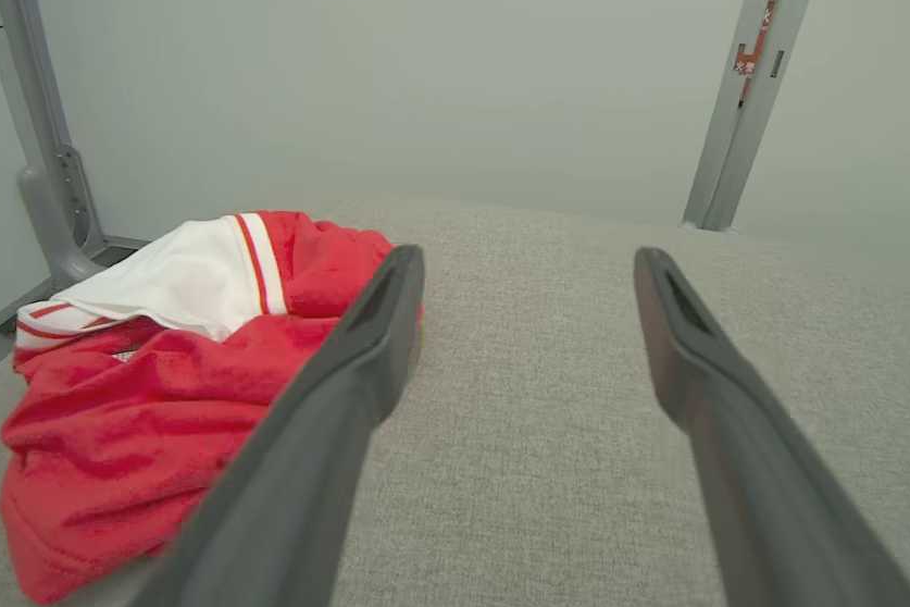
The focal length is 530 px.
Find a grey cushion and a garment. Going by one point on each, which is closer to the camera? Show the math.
Grey cushion: pixel (528, 536), depth ≈ 21.0 cm
Garment: pixel (161, 351), depth ≈ 23.2 cm
Depths: 21.0 < 23.2
Closer to the camera: grey cushion
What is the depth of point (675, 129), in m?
0.735
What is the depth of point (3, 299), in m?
0.680
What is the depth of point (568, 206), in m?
0.799
